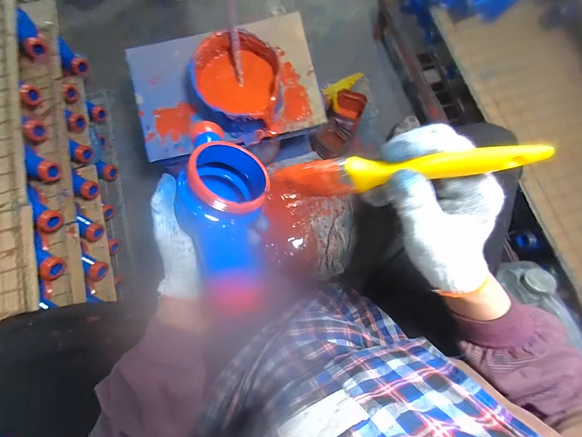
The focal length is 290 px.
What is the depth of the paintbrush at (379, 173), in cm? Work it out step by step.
Opposite edges: (271, 179), (554, 155)
Actual size across the view: about 20.9 cm
Apparent size = sqrt((554 - 271)^2 + (179 - 155)^2) = 284 px
Distance = focal length * actual size / apparent size = 290 * 20.9 / 284 = 21.3 cm
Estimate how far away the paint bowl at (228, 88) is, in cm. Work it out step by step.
Opposite edges: (236, 29), (236, 133)
Actual size across the view: about 20.5 cm
Apparent size = 133 - 29 = 104 px
Distance = focal length * actual size / apparent size = 290 * 20.5 / 104 = 57.2 cm
